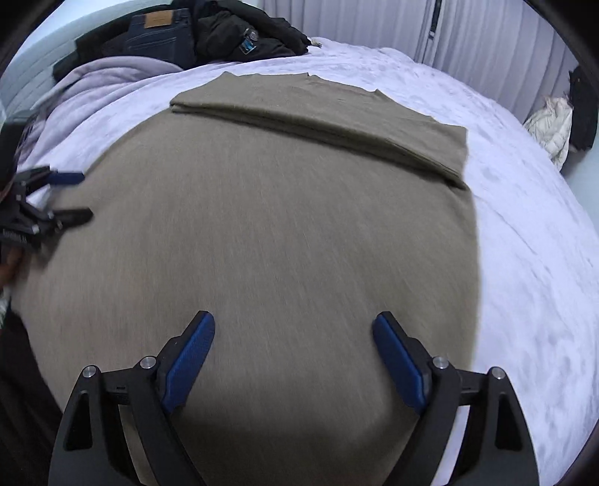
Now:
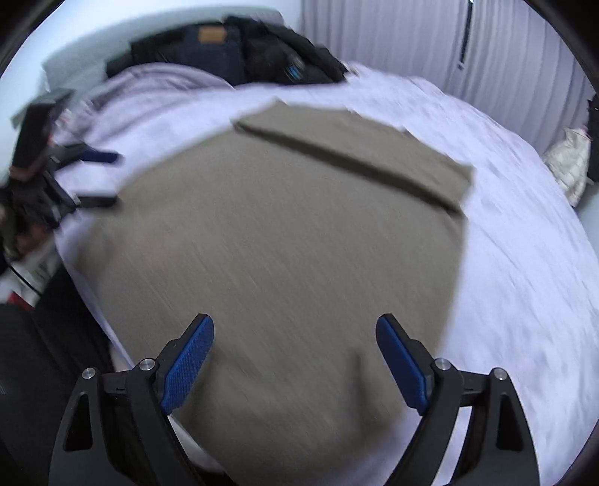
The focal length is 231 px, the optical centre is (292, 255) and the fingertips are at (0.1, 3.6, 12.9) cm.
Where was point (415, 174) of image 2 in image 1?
[400, 138]
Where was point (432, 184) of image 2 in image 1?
[422, 149]
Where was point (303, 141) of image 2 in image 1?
[254, 111]
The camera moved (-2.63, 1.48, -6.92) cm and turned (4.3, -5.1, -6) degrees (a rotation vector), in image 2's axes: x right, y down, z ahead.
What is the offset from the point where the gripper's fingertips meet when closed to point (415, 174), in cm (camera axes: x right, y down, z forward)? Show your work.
Same point in image 1: (400, 138)
Lens distortion: too large to triangulate
Estimated depth: about 25.9 cm
Right of the camera: about 16.2 cm
Down from the camera: about -10.8 cm
Offset = (right, down, depth) - fingertips = (16.2, -10.8, 25.9) - (0.1, 3.6, 12.9) = (16.1, -14.4, 13.0) cm
If I closed now, would that point be between the fingertips? no
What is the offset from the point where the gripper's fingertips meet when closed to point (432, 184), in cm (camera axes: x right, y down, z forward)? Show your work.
Same point in image 1: (422, 149)
Lens distortion: too large to triangulate
Estimated depth: about 24.7 cm
Right of the camera: about 18.0 cm
Down from the camera: about -9.2 cm
Offset = (right, down, depth) - fingertips = (18.0, -9.2, 24.7) - (0.1, 3.6, 12.9) = (17.9, -12.8, 11.8) cm
If I closed now, would that point be between the fingertips? no
